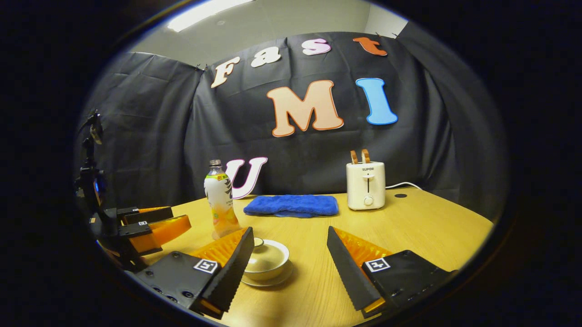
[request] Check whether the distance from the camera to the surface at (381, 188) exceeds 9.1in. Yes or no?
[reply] Yes
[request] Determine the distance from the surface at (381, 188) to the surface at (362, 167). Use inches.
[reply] 3.9in
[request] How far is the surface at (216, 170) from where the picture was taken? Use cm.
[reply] 29.2cm
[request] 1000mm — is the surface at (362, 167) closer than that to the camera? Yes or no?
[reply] Yes
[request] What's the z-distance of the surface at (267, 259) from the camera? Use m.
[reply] 0.148m
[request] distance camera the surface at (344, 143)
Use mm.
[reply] 662mm
